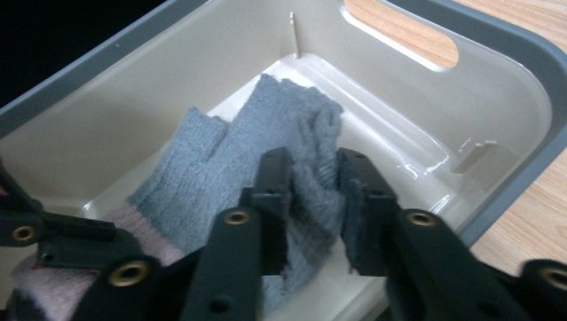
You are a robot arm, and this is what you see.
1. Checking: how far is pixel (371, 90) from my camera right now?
214 mm or so.
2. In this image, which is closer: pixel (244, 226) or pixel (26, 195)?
The closer one is pixel (244, 226).
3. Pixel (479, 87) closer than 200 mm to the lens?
Yes.
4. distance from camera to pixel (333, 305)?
162 mm, roughly.
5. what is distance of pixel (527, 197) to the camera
I'd say 171 mm.
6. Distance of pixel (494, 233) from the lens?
The camera is 166 mm from pixel (494, 233).
